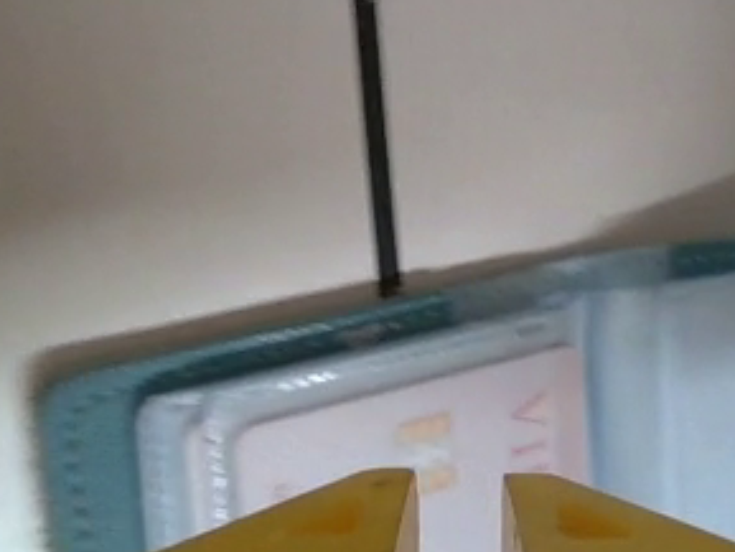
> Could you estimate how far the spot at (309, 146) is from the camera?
139 millimetres
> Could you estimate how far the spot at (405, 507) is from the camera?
84 millimetres
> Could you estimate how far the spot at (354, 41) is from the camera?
139 millimetres
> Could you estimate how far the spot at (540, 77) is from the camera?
154 millimetres
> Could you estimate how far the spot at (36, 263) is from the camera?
127 millimetres
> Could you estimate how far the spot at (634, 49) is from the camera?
161 millimetres
